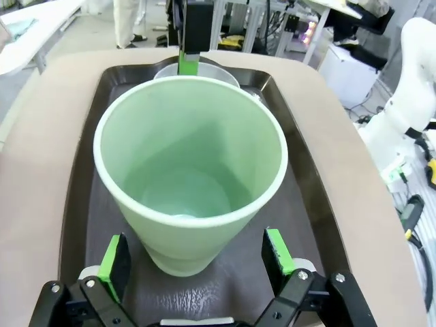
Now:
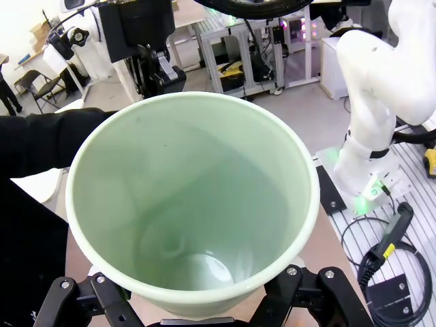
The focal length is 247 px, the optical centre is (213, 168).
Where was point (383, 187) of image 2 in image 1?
[401, 173]
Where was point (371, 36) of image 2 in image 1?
[435, 28]
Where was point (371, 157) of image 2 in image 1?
[406, 133]
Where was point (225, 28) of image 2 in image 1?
out of view
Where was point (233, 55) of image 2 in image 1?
[234, 30]
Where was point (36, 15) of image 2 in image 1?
out of view
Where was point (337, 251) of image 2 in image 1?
[391, 209]
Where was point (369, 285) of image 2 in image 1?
hidden
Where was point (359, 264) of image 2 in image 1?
hidden
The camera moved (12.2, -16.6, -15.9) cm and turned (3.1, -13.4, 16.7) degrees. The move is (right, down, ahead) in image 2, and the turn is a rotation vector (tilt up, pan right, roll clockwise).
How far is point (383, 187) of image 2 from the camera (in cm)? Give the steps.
Same point in image 1: (401, 173)
Lens distortion: too large to triangulate
Depth by eye ≈ 53.8 cm
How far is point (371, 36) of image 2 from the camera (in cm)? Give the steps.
Same point in image 1: (435, 28)
Lens distortion: too large to triangulate
Depth by eye ≈ 37.5 cm
